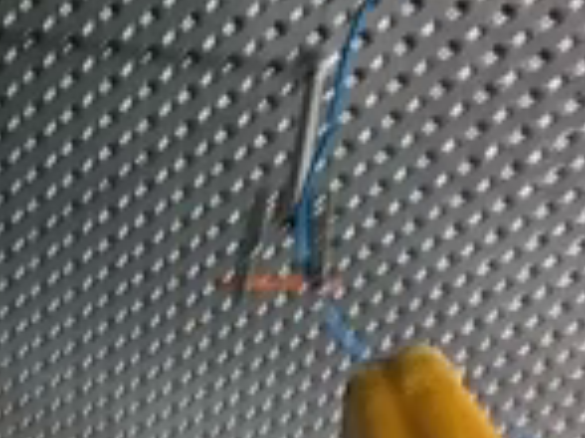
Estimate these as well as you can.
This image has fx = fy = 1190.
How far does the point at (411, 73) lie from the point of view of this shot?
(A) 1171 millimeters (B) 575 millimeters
(B)
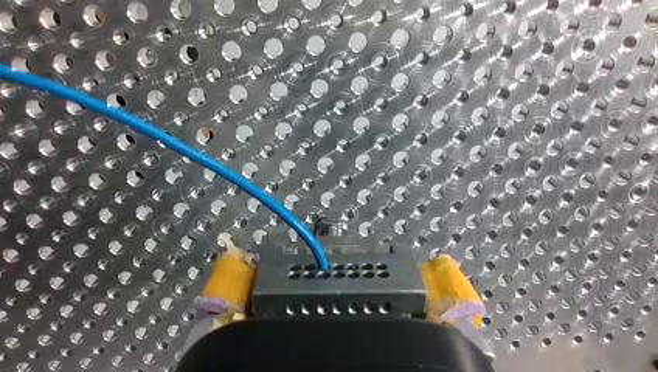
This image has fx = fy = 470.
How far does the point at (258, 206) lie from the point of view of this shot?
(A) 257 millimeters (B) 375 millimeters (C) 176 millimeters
(A)
